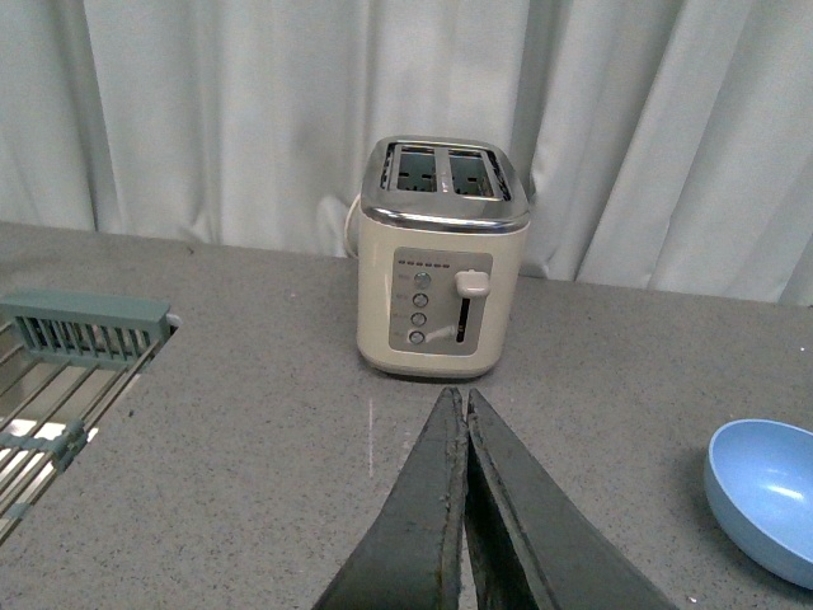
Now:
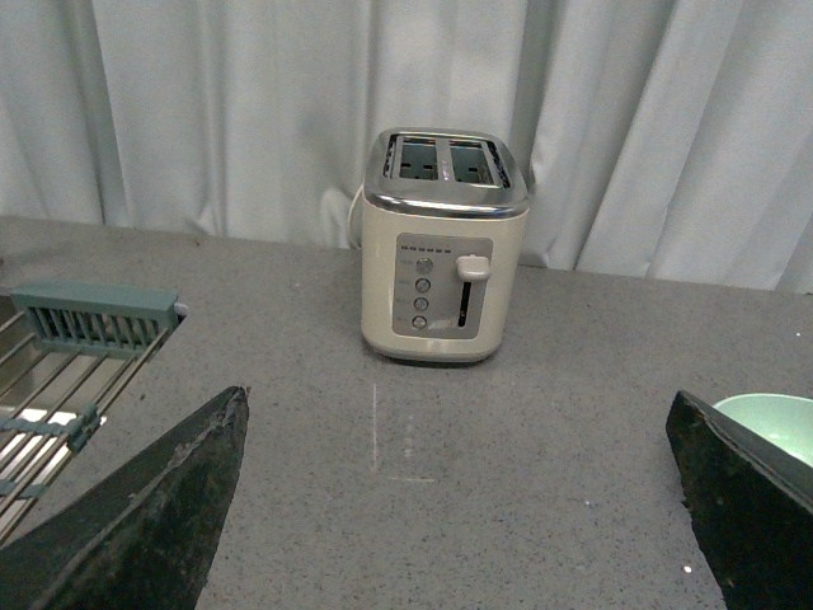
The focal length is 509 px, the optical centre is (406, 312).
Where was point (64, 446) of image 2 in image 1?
[49, 464]
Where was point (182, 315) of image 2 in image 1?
[174, 326]
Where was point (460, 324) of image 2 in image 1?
[458, 340]
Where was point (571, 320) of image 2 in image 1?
[571, 333]
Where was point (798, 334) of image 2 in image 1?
[802, 349]
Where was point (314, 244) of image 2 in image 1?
[310, 253]
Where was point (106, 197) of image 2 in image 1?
[98, 203]
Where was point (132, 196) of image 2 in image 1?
[125, 202]
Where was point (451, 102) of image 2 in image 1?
[450, 110]
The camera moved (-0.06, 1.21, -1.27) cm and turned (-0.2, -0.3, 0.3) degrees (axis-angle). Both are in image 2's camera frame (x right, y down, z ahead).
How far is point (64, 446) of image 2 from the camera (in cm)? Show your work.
Match in image 1: (49, 464)
Lens distortion: small
Without the rotation = (49, 464) rotated by (0.2, 0.3, -0.3) degrees = (54, 463)
Parallax in y = 463 - 446 = 17 px
Pixels from centre = 463 - 312 = 151 px
Depth = (focal length · move down - pixels from centre · move ahead) / parallax = (509 · 1.21 - 151 · (-1.27)) / 17 = (615.89 - (-191.77)) / 17 = 807.66 / 17 = 47.5 cm
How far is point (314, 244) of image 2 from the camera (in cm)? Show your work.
Match in image 1: (310, 253)
Lens distortion: small
Without the rotation = (310, 253) rotated by (0.2, 0.3, -0.3) degrees = (312, 252)
Parallax in y = 252 - 244 = 8 px, too small to triangulate
Depth ≈ 76.2 cm
